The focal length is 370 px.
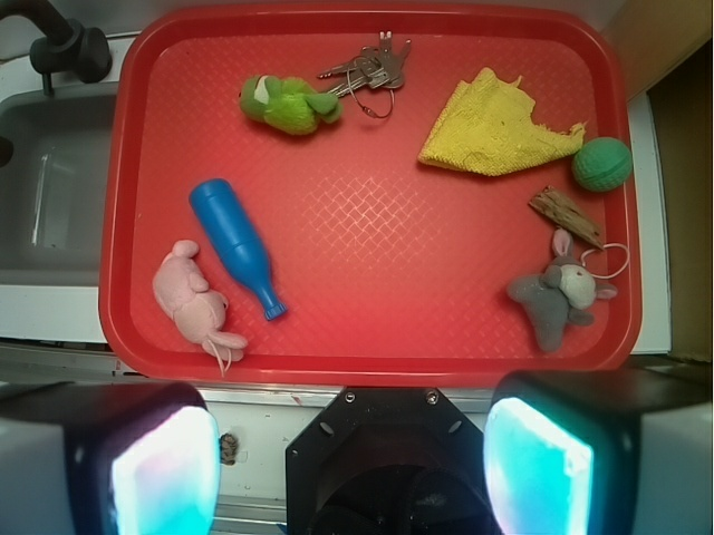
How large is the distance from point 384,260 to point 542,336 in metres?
0.131

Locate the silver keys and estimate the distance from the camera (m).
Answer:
(375, 69), 0.298 m

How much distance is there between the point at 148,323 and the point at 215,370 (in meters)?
0.069

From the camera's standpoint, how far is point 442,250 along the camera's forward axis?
28.8cm

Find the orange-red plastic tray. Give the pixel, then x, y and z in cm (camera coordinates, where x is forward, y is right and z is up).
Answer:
(368, 333), at (28.5, 2.3, -4.7)

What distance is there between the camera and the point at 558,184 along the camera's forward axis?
0.288m

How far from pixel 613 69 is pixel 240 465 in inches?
17.30

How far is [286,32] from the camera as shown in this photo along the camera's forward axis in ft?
1.010

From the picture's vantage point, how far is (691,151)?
26.0 cm

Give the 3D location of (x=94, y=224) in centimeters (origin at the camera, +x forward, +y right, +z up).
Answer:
(30.4, -20.9, 4.1)

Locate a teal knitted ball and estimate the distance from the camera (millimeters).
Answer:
(602, 164), 255 millimeters

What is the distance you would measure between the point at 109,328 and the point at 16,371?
0.362 feet

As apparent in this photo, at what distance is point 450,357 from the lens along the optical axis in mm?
281

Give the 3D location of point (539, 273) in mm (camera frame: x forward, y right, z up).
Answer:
(283, 157, -1)

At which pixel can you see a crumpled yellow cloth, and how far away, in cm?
(492, 129), 27.5 cm

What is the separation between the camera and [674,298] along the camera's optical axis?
0.280 m

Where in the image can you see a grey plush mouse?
[559, 294]

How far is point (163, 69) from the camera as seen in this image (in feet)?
1.013

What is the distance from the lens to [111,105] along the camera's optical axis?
1.020ft

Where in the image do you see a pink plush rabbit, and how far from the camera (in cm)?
[191,307], 26.5 cm
